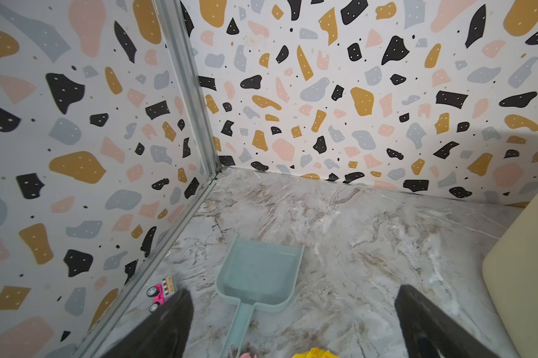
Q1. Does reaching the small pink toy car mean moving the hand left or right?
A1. left

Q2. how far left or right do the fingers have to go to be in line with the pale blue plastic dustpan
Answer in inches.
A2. left 2.2

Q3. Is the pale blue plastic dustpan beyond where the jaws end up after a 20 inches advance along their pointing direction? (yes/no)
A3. no

